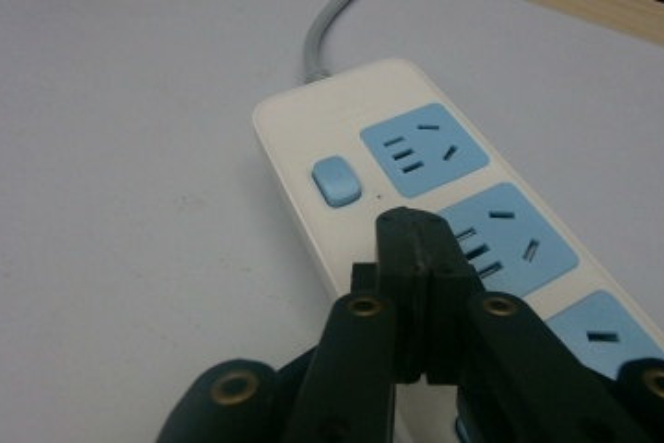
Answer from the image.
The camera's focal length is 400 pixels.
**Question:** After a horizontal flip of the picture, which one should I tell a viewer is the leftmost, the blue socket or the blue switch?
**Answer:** The blue socket

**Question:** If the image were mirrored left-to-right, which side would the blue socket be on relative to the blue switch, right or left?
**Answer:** Left

